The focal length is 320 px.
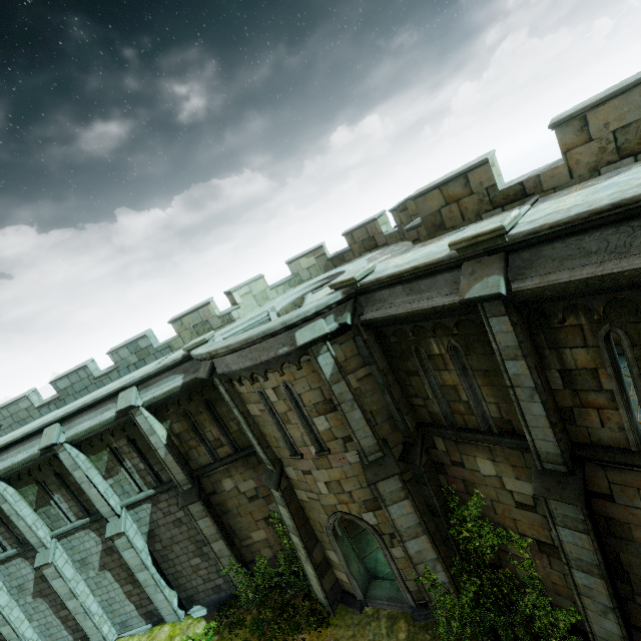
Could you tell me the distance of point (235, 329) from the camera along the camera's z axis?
12781 millimetres

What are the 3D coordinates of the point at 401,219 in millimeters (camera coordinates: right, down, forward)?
(3088, -3855, 12273)

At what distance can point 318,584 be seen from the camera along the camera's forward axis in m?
11.1

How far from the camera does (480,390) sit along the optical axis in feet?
24.0

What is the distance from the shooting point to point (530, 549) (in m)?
8.22

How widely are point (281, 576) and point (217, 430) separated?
690cm

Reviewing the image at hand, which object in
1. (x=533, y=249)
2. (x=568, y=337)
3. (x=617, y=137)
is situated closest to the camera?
(x=533, y=249)

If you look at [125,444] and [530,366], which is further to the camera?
[125,444]

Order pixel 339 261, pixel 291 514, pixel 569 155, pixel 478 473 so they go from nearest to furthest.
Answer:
pixel 569 155 → pixel 478 473 → pixel 291 514 → pixel 339 261

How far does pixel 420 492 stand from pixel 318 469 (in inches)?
122

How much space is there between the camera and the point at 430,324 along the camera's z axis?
7316 millimetres

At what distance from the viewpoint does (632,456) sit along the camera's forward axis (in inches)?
223

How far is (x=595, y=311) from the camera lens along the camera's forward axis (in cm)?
508

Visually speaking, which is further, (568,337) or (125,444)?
(125,444)

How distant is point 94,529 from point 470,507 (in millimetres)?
15218

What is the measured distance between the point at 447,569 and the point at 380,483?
3.18m

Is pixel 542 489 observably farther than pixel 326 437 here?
No

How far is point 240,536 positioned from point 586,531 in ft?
39.8

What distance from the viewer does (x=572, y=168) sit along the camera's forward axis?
719cm

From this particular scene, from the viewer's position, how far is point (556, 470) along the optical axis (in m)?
6.51

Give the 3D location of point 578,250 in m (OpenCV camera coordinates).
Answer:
(3.90, -1.05, 4.84)

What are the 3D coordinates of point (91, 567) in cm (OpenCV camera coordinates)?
(-1009, 1089, 1413)

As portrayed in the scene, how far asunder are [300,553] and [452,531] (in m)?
5.51
